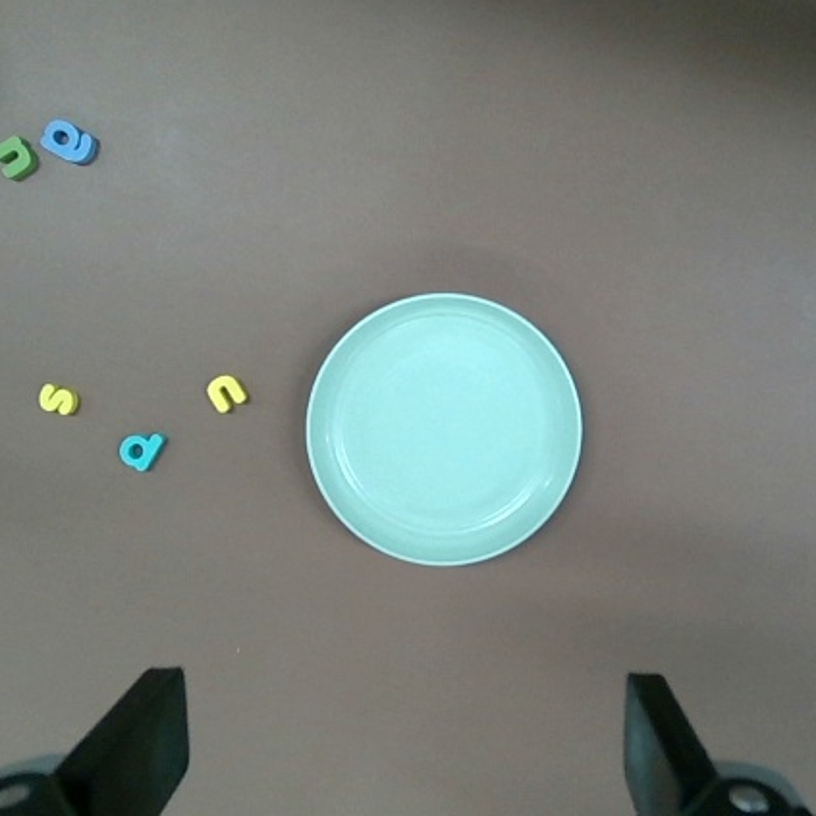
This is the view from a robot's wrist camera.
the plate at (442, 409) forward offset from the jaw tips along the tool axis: 0.399 m
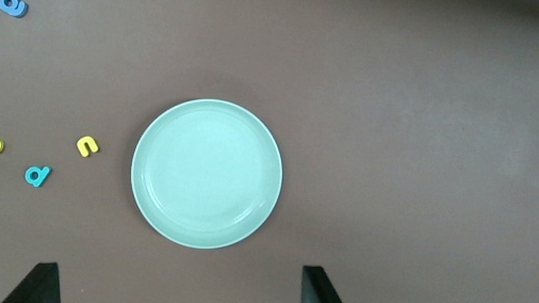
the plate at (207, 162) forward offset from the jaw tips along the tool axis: 0.396 m
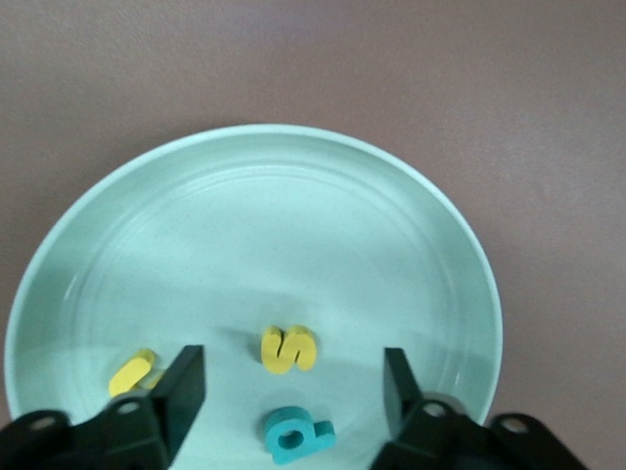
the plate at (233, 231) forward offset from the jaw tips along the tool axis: 0.019 m
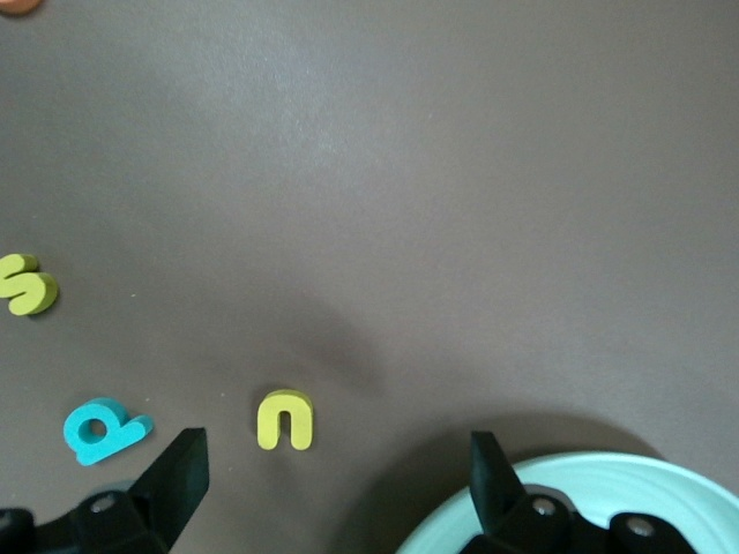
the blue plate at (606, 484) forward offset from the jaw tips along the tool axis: 0.029 m
